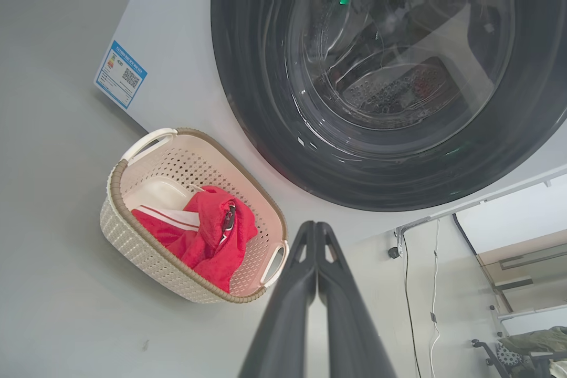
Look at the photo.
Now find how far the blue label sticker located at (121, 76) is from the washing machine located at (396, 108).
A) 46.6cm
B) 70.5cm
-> A
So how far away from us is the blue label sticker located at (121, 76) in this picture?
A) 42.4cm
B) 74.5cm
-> A
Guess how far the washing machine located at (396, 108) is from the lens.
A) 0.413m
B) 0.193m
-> A
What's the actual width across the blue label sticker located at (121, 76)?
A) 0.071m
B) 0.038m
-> A
